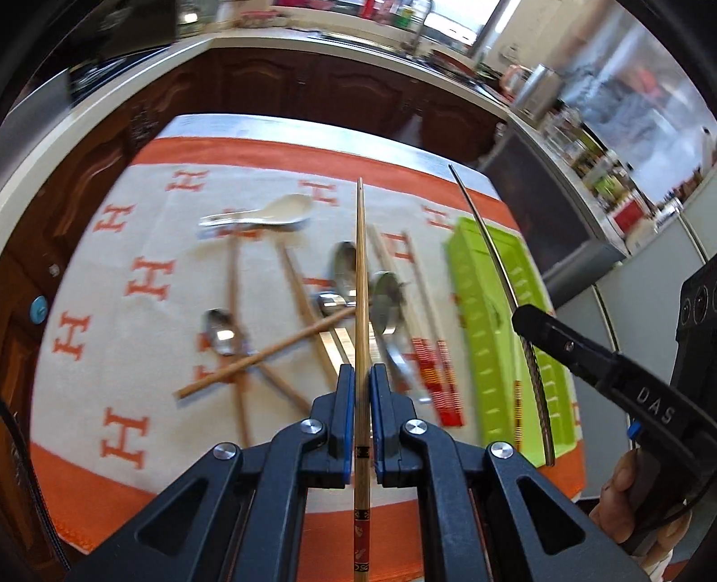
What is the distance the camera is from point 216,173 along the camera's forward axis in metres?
0.306

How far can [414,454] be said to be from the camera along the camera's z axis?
69 mm

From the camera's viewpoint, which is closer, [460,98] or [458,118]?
[460,98]

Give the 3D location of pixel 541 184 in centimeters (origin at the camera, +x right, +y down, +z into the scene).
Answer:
(59.0, -35.2, 70.6)

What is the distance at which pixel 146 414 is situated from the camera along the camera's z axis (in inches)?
6.11

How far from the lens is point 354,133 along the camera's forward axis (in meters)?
0.466

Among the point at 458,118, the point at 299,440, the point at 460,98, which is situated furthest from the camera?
the point at 458,118

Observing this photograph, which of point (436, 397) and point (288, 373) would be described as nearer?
point (288, 373)

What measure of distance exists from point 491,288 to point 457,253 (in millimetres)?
74

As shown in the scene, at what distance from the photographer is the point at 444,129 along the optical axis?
89.9cm

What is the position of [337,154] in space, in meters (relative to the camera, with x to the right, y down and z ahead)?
(-0.032, -0.217, 0.399)

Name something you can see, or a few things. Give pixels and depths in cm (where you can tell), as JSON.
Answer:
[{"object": "metal chopstick", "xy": [485, 234]}, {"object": "white ceramic spoon", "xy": [273, 212], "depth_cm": 28.7}, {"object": "wooden chopstick", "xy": [361, 269], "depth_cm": 15.2}]

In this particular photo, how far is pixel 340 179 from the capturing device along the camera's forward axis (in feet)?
1.195

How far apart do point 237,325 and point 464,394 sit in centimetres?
22.5

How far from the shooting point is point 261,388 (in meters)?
0.200

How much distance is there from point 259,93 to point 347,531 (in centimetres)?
107.1

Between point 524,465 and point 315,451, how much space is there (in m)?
0.061

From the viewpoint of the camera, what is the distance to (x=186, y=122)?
362 millimetres
